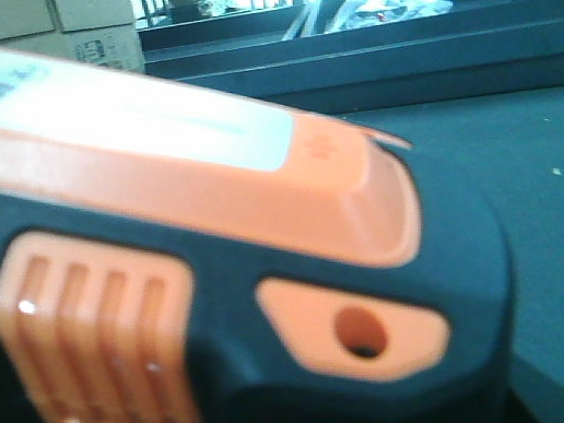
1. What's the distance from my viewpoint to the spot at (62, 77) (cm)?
8.4 cm
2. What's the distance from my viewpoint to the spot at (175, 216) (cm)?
6.3 cm
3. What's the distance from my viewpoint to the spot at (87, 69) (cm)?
8.9 cm
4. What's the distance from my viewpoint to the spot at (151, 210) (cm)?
6.4 cm
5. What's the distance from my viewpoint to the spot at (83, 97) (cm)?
8.0 cm
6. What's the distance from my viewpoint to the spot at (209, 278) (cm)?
6.0 cm
